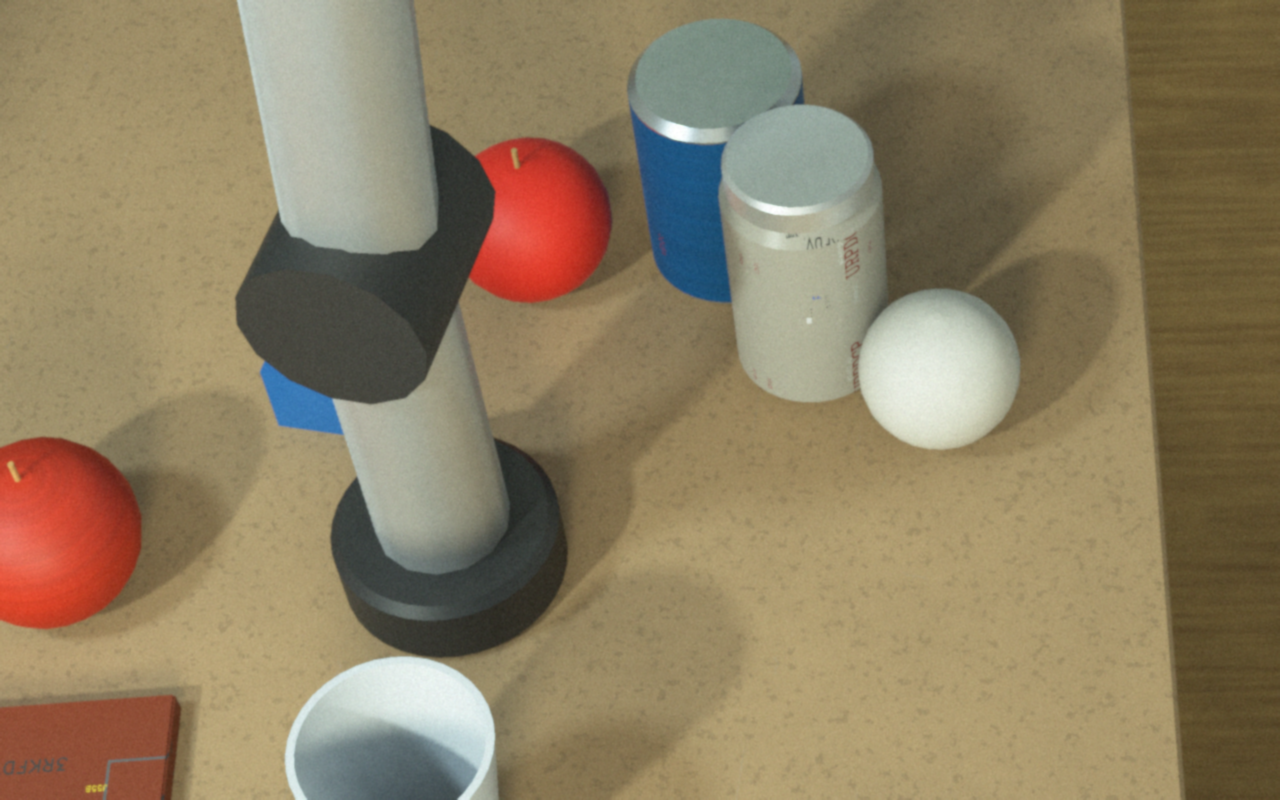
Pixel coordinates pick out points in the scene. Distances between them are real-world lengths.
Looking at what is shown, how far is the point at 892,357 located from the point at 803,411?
0.239 feet

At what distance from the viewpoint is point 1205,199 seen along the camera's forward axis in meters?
2.150

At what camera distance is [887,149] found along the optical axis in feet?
3.972

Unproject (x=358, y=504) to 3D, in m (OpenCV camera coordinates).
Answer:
(-0.115, 0.043, 1.070)

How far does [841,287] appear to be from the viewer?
106.1cm

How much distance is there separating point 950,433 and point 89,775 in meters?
0.371

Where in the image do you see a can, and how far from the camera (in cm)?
(693, 134), 107.9 cm

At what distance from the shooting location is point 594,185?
114.3 cm

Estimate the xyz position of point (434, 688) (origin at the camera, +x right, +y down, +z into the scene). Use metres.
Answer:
(-0.075, 0.105, 0.954)

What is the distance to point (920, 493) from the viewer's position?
3.561ft

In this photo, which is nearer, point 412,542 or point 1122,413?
point 412,542

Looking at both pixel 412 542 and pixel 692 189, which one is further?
pixel 692 189

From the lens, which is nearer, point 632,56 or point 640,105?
point 640,105

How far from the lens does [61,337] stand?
3.917 ft

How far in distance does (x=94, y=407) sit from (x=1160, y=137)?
4.130 feet

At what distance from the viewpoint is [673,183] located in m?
1.105

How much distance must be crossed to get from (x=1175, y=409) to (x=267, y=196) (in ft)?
3.234

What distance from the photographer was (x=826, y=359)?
43.02 inches
